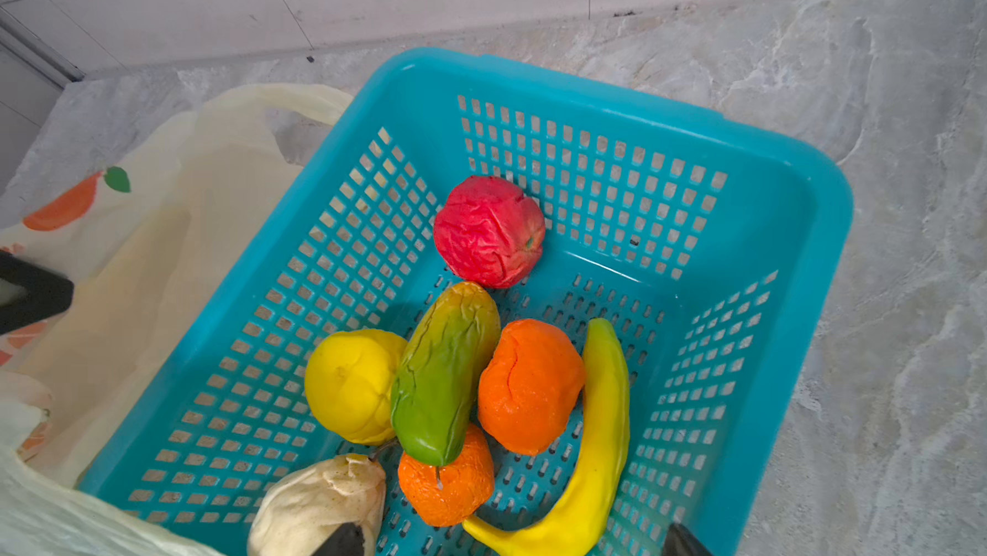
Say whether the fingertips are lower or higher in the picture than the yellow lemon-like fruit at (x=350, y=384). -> lower
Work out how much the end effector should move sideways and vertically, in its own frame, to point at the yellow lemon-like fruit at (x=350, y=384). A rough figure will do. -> 9 centimetres to the left, 3 centimetres down
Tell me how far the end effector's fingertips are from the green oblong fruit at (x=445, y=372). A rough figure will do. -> 11 centimetres
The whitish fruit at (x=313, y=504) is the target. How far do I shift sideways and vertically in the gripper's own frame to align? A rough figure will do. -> 11 centimetres to the left, 8 centimetres down
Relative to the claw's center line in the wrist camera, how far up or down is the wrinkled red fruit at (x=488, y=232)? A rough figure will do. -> 4 centimetres up
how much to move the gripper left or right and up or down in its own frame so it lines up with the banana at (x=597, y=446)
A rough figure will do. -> 5 centimetres to the right, 6 centimetres down
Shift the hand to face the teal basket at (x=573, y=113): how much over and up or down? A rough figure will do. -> 3 centimetres to the right, 9 centimetres up
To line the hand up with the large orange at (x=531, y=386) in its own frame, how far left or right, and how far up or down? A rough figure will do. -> 1 centimetre to the right, 2 centimetres down
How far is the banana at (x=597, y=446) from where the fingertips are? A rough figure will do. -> 12 centimetres
